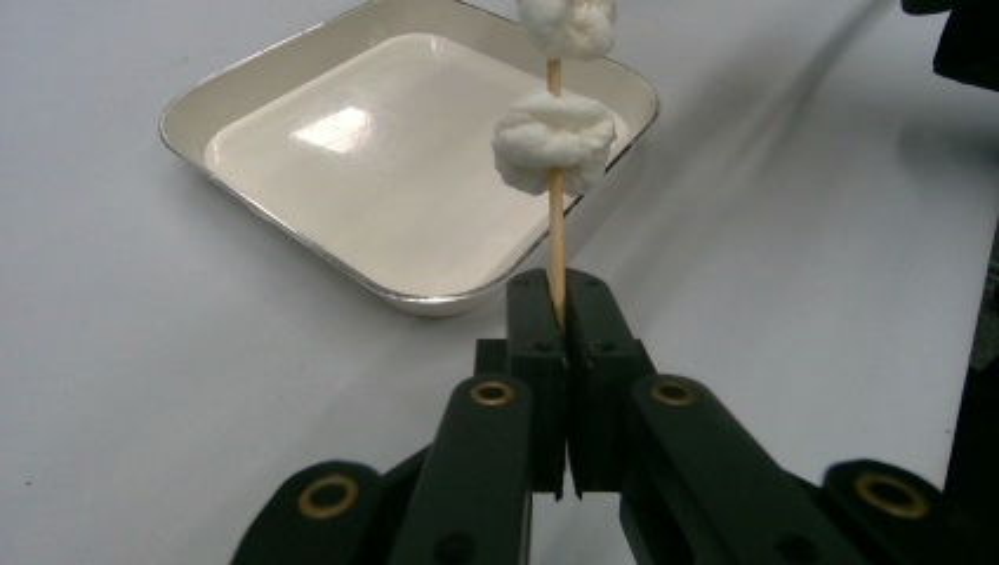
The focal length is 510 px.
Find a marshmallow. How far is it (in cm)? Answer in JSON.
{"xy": [552, 133], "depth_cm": 9.6}
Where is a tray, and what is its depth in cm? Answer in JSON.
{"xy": [338, 128], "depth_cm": 21.1}
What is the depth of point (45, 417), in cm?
13.4
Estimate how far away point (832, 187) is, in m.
0.20
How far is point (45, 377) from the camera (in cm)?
14.1
